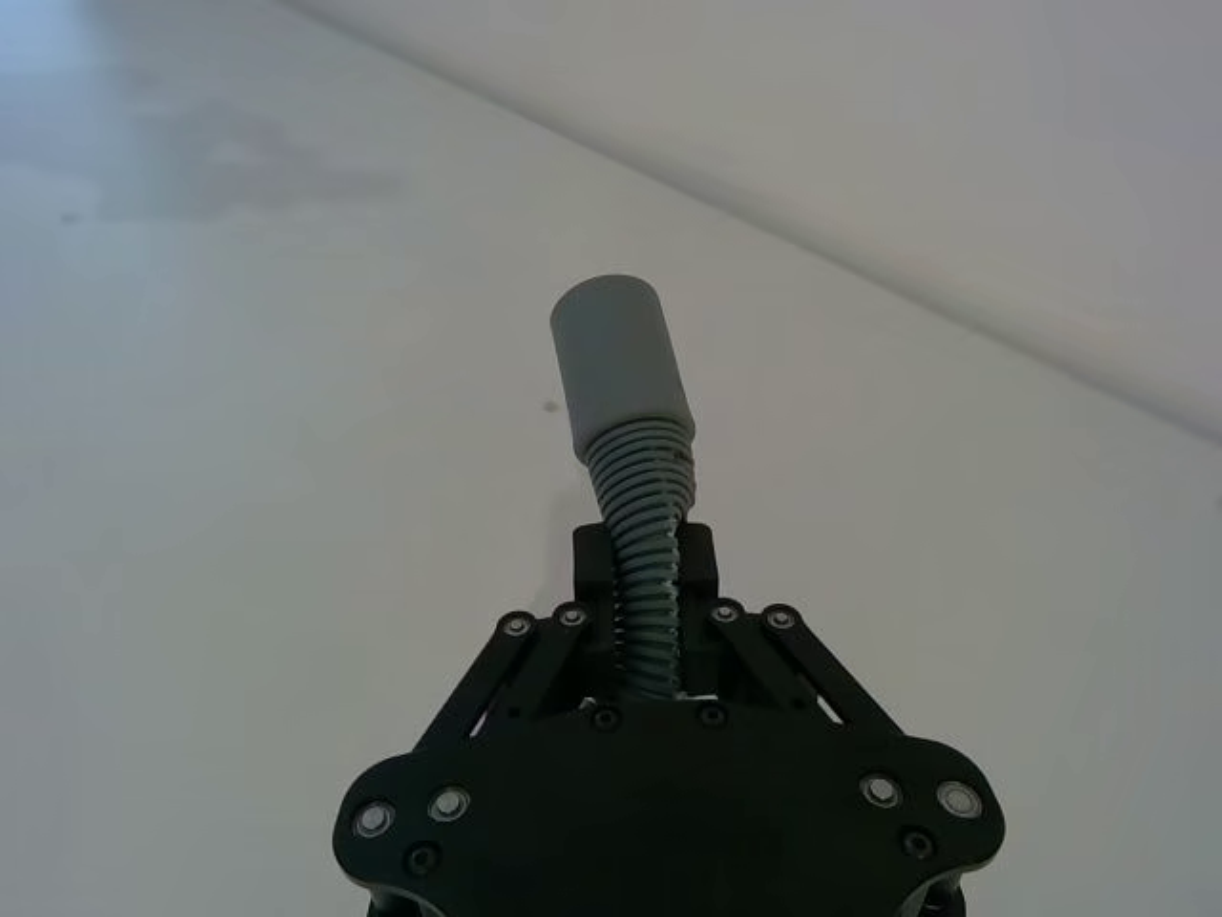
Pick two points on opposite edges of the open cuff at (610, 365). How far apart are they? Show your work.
Real size ≈ 2.7 cm
Endpoints: (559, 375), (674, 353)
Size in pixels = √((674 - 559)² + (375 - 353)²) = 117 px
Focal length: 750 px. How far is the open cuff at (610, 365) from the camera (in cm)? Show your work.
Depth = focal length × real size / size in pixels = 750 × 2.7 / 117 = 17.3 cm
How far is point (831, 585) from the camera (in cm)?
23.9
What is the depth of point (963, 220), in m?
0.305
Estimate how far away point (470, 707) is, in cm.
13.2
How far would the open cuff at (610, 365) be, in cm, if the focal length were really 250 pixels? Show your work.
Depth = focal length × real size / size in pixels = 250 × 2.7 / 117 = 5.8 cm
